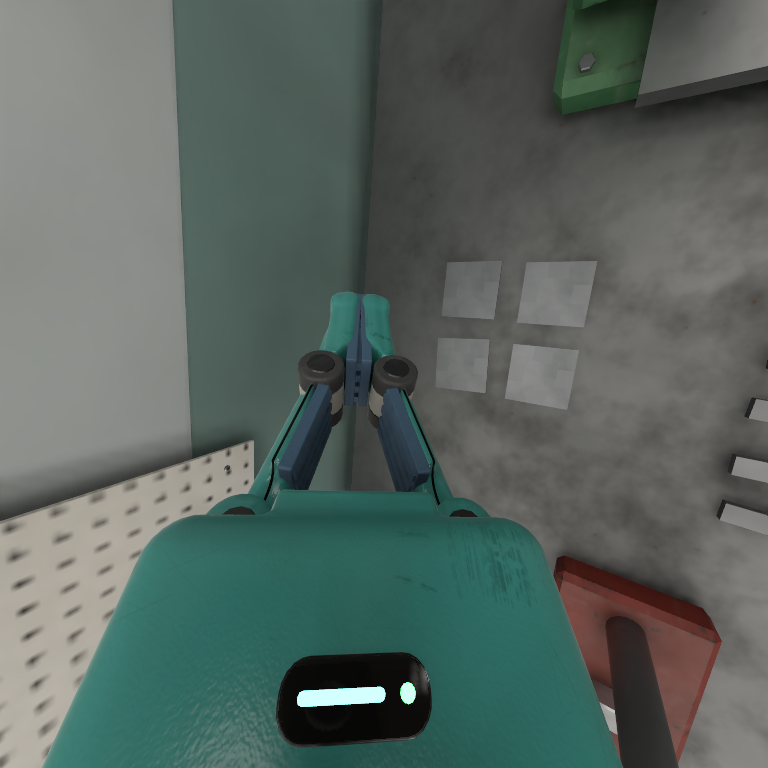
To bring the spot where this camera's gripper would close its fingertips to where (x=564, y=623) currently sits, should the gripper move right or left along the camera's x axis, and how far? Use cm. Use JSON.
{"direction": "right", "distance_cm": 3.9}

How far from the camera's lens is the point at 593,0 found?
293mm

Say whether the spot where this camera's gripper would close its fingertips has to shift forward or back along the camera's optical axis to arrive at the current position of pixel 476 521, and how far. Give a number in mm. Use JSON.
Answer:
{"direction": "back", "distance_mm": 75}

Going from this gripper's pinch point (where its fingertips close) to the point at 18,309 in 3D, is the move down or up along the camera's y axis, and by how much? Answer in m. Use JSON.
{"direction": "up", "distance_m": 0.036}

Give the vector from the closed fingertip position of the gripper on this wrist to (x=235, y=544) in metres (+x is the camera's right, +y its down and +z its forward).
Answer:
(-0.013, 0.046, -0.085)

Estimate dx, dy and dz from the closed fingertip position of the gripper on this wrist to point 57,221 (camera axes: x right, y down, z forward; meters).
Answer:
(-0.248, -0.108, 0.114)

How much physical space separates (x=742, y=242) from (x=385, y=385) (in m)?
0.455

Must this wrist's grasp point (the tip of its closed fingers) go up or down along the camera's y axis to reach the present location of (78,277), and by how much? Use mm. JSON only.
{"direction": "up", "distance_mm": 69}

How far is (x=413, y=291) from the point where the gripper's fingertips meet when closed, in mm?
405

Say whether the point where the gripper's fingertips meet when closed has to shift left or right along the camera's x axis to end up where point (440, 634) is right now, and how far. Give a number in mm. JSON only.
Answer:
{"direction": "right", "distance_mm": 19}

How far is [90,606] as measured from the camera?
0.962ft

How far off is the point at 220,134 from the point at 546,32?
1.341 ft

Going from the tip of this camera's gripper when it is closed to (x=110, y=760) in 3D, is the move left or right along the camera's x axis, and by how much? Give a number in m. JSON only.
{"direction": "left", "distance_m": 0.019}

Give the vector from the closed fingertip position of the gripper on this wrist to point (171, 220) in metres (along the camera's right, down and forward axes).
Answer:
(-0.203, -0.144, 0.181)

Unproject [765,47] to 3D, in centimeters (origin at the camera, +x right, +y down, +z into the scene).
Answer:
(31.0, -27.4, 25.5)

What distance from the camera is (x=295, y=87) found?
408 mm

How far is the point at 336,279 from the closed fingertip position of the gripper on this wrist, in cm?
44.0

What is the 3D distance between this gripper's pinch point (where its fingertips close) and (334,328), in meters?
0.020

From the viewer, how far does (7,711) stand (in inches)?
10.08

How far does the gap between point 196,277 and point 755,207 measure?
58.2 cm
